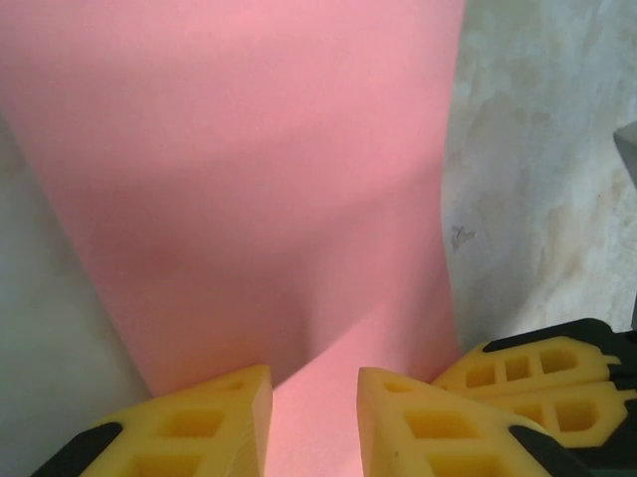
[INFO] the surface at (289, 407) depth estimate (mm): 101
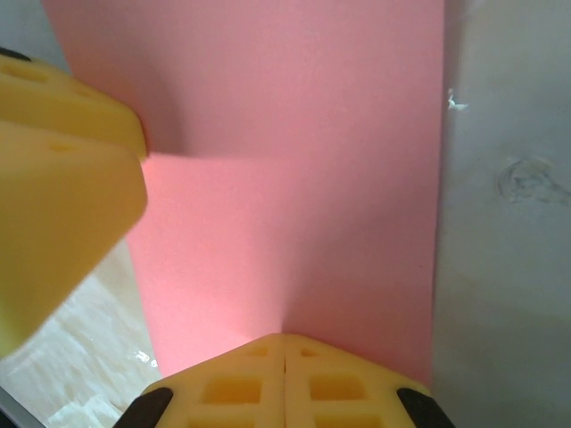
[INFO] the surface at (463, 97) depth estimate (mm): 54
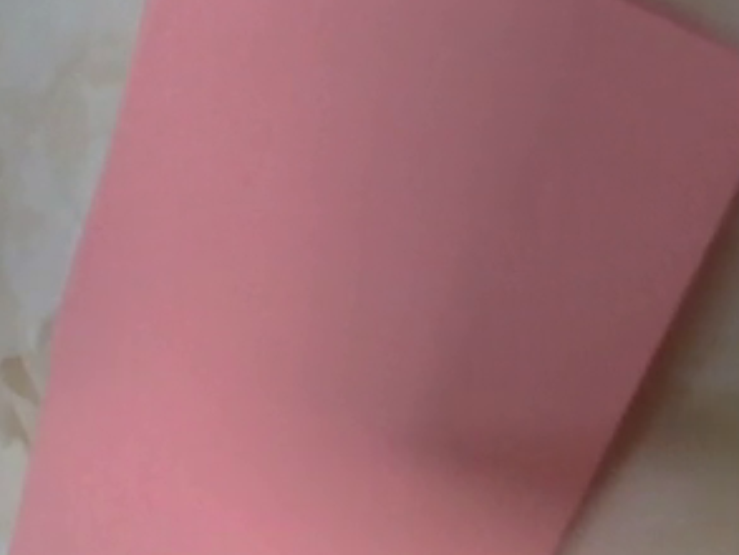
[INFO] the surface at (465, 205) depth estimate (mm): 114
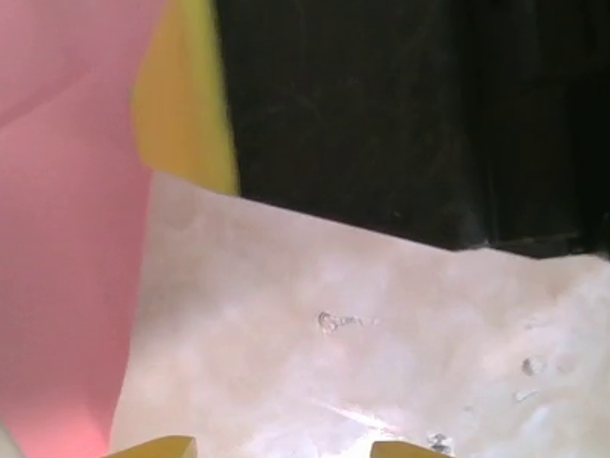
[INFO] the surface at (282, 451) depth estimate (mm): 169
